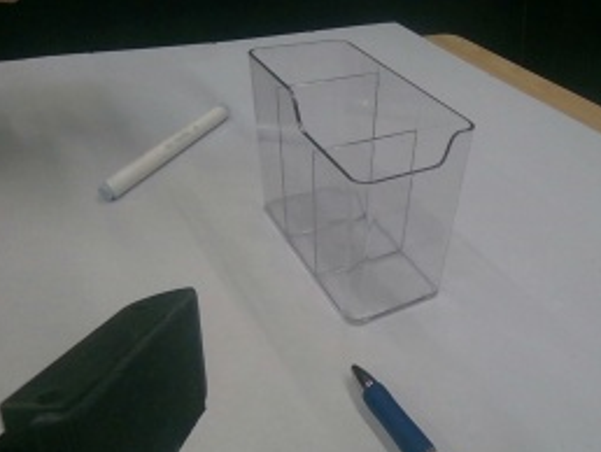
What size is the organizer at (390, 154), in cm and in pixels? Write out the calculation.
True size ~ 15.3 cm
Edges: (356, 47), (383, 313)
Size in pixels = sqrt((383 - 356)**2 + (313 - 47)**2) = 267 px
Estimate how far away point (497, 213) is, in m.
0.354
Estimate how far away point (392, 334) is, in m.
0.264
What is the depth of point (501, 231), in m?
0.339
